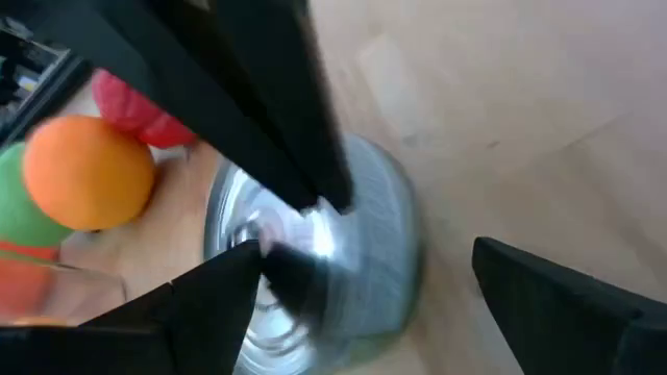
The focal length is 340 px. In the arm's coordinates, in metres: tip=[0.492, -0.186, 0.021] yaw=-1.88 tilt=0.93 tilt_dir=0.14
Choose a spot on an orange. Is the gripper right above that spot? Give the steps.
Orange: pixel (90, 171)
Spot straight below the gripper: (367, 250)
Gap right in the image: about -0.170 m
Gap up in the image: about 0.069 m
Image right, in the arm's axes = (cos(yaw), sin(yaw)) = (cos(-1.88), sin(-1.88)) = (-0.304, -0.953)
Image up, in the arm's axes = (-sin(yaw), cos(yaw)) = (0.953, -0.304)
Move = gap right * image right + gap up * image up = -0.170 * (-0.304, -0.953) + 0.069 * (0.953, -0.304) = (0.117, 0.141) m
New position = tip + move = (0.492, -0.186) + (0.117, 0.141) = (0.609, -0.045) m
Distance to move = sqrt(0.117^2 + 0.141^2) = 0.183 m
Lined up (within 0.02 m)? 0.183 >= 0.02, so no
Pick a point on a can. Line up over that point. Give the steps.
Can: pixel (312, 272)
Spot straight below the gripper: (367, 250)
Gap right in the image: about -0.017 m
Gap up in the image: about -0.006 m
Image right, in the arm's axes = (cos(yaw), sin(yaw)) = (cos(-1.88), sin(-1.88)) = (-0.304, -0.953)
Image up, in the arm's axes = (-sin(yaw), cos(yaw)) = (0.953, -0.304)
Move = gap right * image right + gap up * image up = -0.017 * (-0.304, -0.953) + (-0.006) * (0.953, -0.304) = (-0.001, 0.018) m
New position = tip + move = (0.492, -0.186) + (-0.001, 0.018) = (0.491, -0.168) m
Distance to move = sqrt((-0.001)^2 + 0.018^2) = 0.018 m
Already lined up (within 0.02 m)? 0.018 < 0.02, so yes
